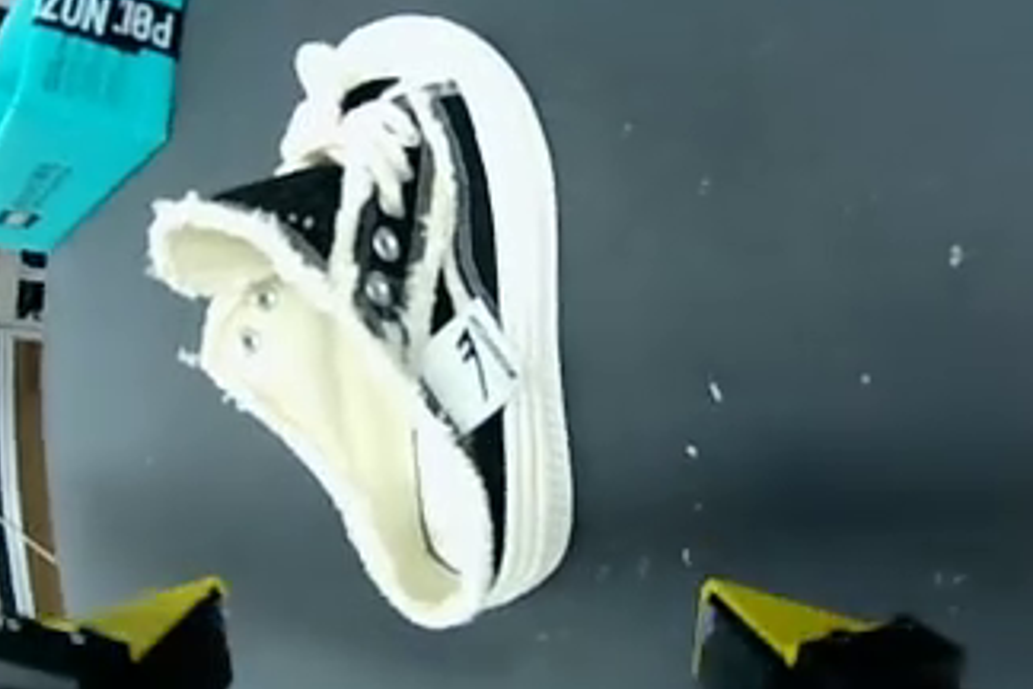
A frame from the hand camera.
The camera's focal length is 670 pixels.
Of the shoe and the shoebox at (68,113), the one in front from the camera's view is the shoe.
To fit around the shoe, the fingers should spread 0.175 meters.
